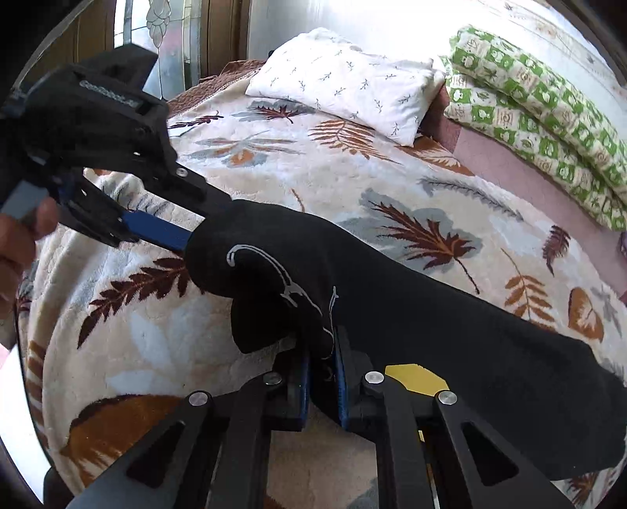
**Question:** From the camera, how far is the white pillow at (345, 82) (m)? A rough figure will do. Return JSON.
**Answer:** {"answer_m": 0.35}

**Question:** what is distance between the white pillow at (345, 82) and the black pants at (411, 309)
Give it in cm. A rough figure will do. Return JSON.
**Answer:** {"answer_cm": 42}

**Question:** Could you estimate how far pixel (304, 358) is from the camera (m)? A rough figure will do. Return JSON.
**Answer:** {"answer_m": 0.09}

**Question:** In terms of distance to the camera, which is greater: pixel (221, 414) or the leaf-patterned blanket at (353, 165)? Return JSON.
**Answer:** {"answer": "leaf-patterned blanket at (353, 165)"}

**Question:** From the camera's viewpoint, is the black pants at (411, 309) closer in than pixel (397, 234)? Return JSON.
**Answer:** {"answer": true}

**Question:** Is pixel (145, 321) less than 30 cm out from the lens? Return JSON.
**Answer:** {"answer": true}

